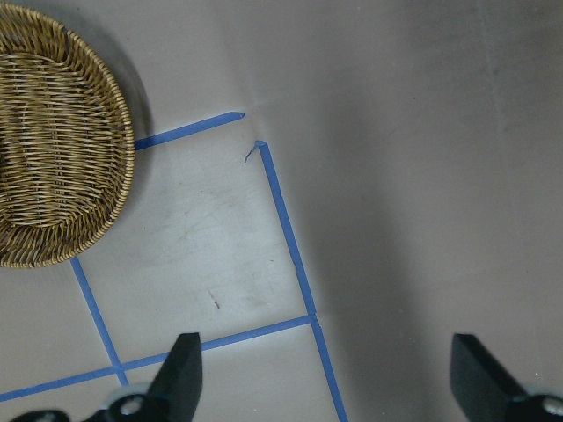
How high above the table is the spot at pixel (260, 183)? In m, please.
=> 0.000 m.
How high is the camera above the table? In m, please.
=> 0.420 m.
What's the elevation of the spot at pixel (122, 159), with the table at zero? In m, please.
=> 0.022 m.
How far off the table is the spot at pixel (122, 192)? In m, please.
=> 0.034 m.
